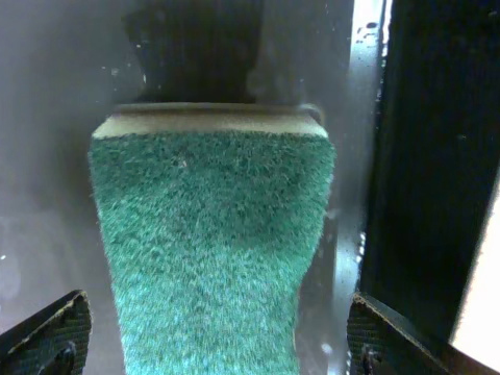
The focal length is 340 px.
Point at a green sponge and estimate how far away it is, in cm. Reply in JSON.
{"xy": [213, 175], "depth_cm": 7.7}
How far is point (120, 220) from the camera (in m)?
0.080
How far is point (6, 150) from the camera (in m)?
0.102
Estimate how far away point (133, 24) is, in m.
0.089
